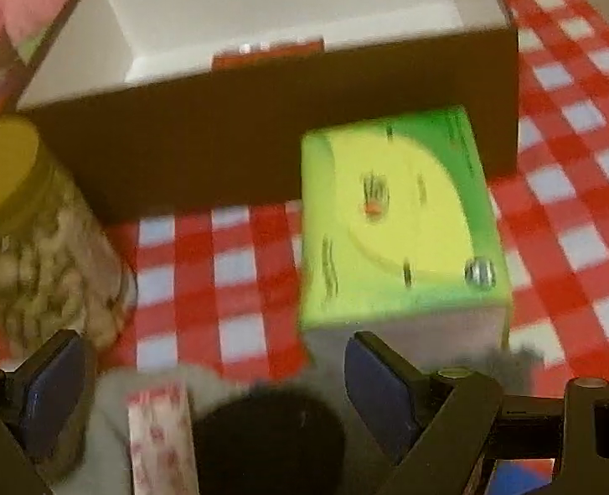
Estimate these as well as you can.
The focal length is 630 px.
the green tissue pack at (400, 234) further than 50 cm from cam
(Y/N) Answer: N.
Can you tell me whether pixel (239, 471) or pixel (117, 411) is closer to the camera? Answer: Pixel (239, 471).
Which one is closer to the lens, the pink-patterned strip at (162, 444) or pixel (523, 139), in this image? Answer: The pink-patterned strip at (162, 444).
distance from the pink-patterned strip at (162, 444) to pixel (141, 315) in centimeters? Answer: 14.2 cm.
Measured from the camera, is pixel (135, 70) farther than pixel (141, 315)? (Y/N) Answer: Y.
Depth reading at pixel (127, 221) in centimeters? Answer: 46.1 cm.
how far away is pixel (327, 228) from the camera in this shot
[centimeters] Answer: 30.6 cm.
